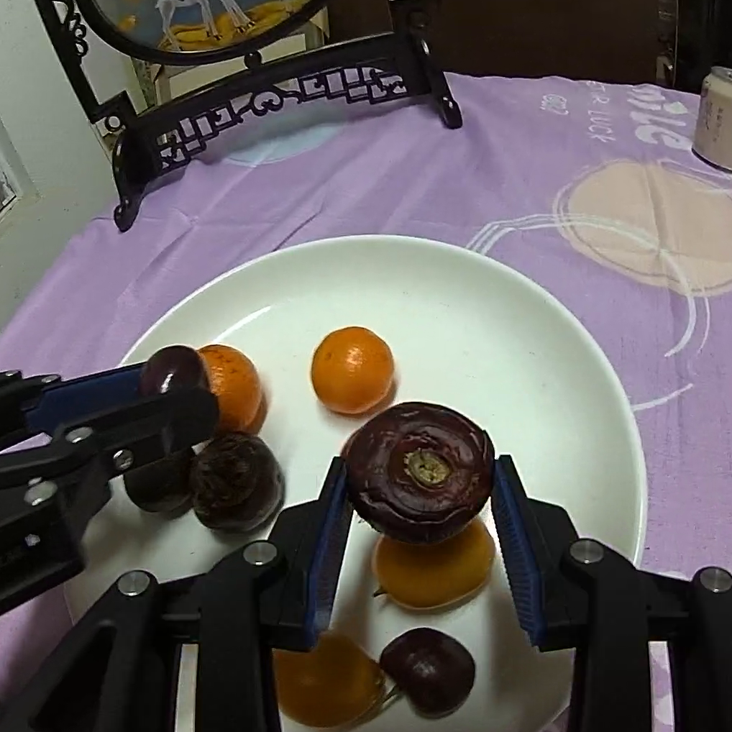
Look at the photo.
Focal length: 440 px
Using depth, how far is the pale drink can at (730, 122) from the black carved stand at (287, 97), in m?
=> Somewhere around 0.440 meters.
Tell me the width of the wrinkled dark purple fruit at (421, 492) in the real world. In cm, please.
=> Around 3.8 centimeters, I'd say.
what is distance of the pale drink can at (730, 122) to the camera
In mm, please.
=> 273 millimeters, roughly.
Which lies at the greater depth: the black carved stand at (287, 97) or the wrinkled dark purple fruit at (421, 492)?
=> The black carved stand is farther.
